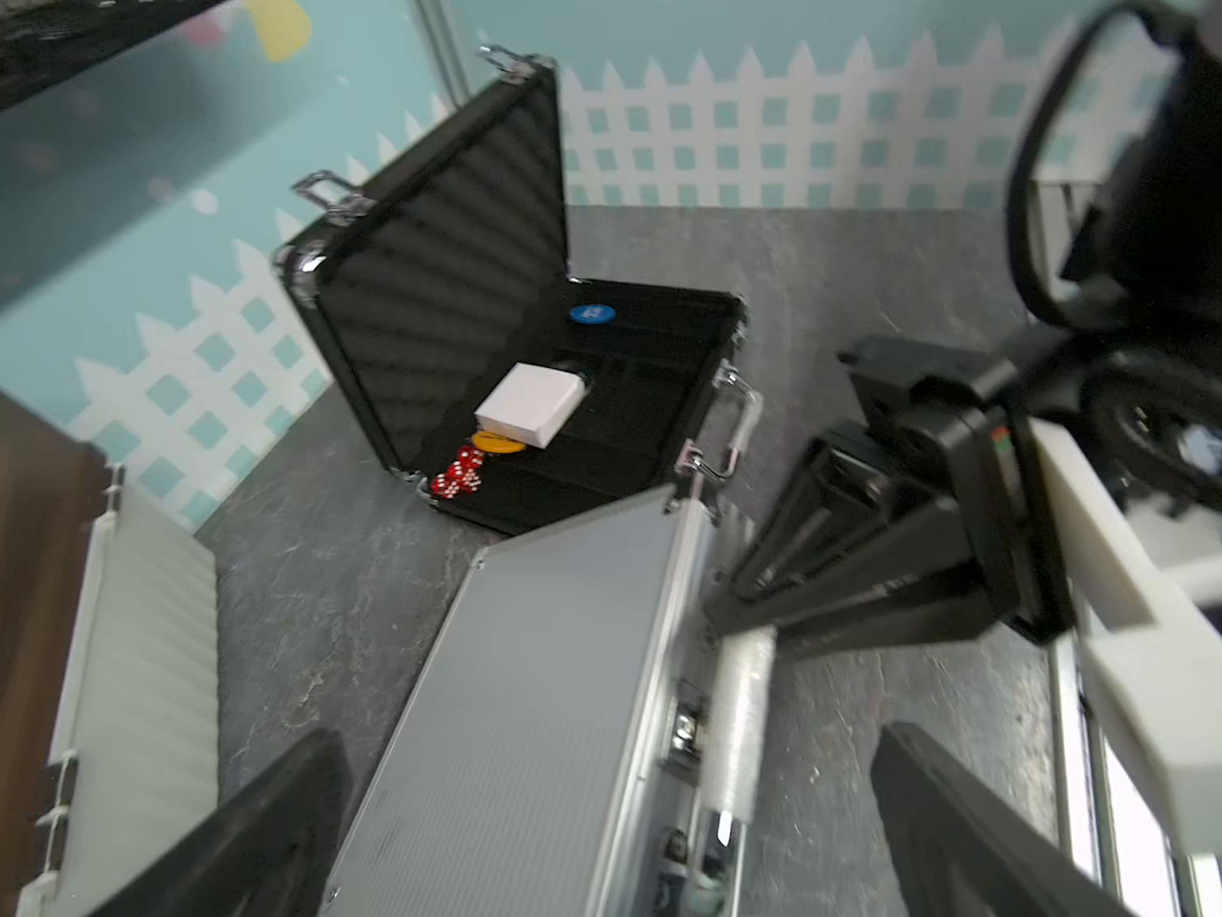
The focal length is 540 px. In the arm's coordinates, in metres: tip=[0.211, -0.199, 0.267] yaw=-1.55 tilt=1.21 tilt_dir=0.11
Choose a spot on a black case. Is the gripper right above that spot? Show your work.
Black case: pixel (432, 288)
Where the gripper would land: (682, 853)
Offset right in the image ≈ -0.160 m
Offset up in the image ≈ 0.340 m
Image right, in the arm's axes = (cos(yaw), sin(yaw)) = (cos(-1.55), sin(-1.55)) = (0.021, -1.000)
Image up, in the arm's axes = (-sin(yaw), cos(yaw)) = (1.000, 0.021)
Move = offset right × image right + offset up × image up = -0.160 × (0.021, -1.000) + 0.340 × (1.000, 0.021) = (0.337, 0.167) m
Target = tip + move = (0.211, -0.199) + (0.337, 0.167) = (0.548, -0.032) m
Distance to move = √(0.337² + 0.167²) = 0.376 m
Lined up (within 0.02 m)? 0.376 ≥ 0.02, so no
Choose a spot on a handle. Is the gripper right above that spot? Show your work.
Handle: pixel (726, 382)
Where the gripper would land: (682, 853)
Offset right in the image ≈ 0.054 m
Offset up in the image ≈ 0.344 m
Image right, in the arm's axes = (cos(yaw), sin(yaw)) = (cos(-1.55), sin(-1.55)) = (0.021, -1.000)
Image up, in the arm's axes = (-sin(yaw), cos(yaw)) = (1.000, 0.021)
Move = offset right × image right + offset up × image up = 0.054 × (0.021, -1.000) + 0.344 × (1.000, 0.021) = (0.345, -0.047) m
Target = tip + move = (0.211, -0.199) + (0.345, -0.047) = (0.556, -0.246) m
Distance to move = √(0.345² + (-0.047)²) = 0.348 m
Lined up (within 0.02 m)? 0.348 ≥ 0.02, so no
